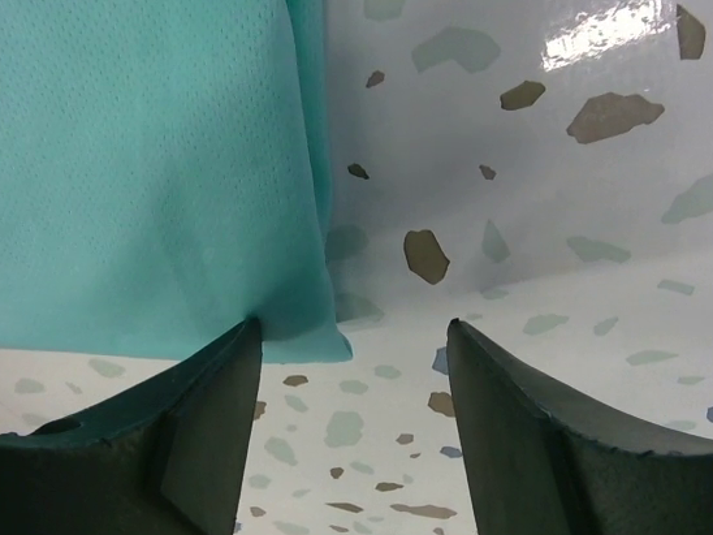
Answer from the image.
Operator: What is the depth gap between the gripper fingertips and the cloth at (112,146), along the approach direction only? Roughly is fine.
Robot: Still 3 centimeters.
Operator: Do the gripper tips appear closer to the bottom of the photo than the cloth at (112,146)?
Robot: Yes.
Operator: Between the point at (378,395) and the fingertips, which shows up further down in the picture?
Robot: In the picture, the point at (378,395) appears further down.
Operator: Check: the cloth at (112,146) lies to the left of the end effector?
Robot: Yes.
